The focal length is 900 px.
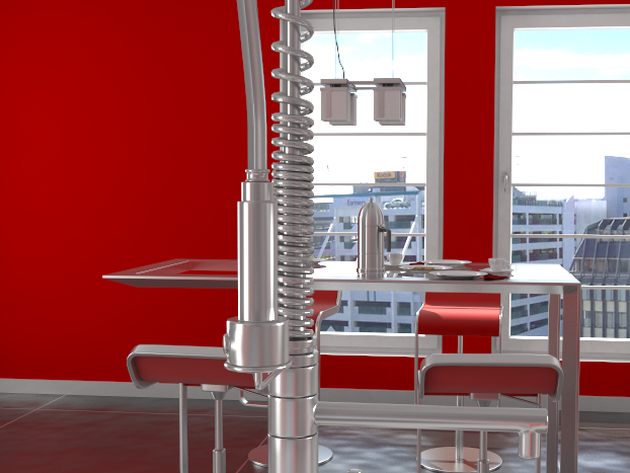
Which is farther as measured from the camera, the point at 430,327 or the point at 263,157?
the point at 430,327

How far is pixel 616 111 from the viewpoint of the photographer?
5.29 meters

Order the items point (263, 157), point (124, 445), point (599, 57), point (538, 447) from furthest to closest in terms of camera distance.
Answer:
point (599, 57)
point (124, 445)
point (538, 447)
point (263, 157)

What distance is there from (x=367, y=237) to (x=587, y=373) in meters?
2.45

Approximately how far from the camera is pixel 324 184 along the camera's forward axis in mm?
5619

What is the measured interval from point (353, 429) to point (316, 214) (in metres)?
1.42

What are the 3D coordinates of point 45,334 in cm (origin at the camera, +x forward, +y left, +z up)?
(587, 172, -63)

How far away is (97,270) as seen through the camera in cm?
578

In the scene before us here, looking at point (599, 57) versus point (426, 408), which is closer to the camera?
point (426, 408)

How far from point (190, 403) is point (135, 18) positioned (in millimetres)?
2402

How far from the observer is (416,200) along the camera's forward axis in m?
5.53

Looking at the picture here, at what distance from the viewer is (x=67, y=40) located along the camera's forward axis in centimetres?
574

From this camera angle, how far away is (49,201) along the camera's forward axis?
19.1 feet

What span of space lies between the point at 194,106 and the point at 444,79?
154 cm

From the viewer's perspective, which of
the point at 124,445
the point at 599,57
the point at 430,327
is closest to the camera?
the point at 430,327

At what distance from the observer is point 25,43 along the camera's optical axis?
228 inches

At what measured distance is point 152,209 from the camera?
18.7 ft

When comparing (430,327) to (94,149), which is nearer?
(430,327)

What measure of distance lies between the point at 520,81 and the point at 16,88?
10.3 ft

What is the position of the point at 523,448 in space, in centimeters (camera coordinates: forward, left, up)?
(69, -16, -17)

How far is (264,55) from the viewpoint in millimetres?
5523

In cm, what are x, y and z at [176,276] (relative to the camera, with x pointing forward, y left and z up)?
(328, 50, -14)

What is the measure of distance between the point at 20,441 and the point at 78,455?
453 mm
